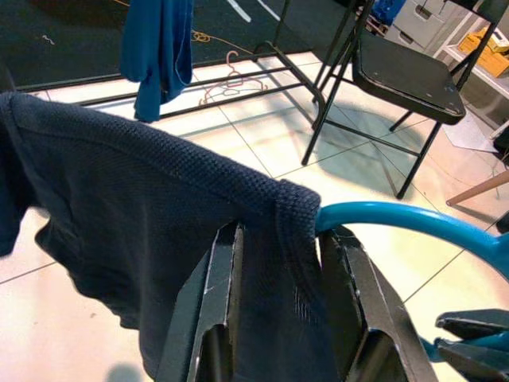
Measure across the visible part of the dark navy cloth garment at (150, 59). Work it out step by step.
Real size ≈ 16.6 cm
Opposite edges: (121, 59), (191, 61)
Size in pixels = √((191 - 121)² + (61 - 59)²) = 70 px
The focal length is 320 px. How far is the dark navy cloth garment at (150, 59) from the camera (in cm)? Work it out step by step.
Distance from the camera = focal length · real size / size in pixels = 320 · 16.6 / 70 = 75.9 cm
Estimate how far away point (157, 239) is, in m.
0.135
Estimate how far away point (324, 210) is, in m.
0.092
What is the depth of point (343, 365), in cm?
7.3
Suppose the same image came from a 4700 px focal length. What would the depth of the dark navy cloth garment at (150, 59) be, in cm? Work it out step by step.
Distance from the camera = focal length · real size / size in pixels = 4700 · 16.6 / 70 = 1114.6 cm
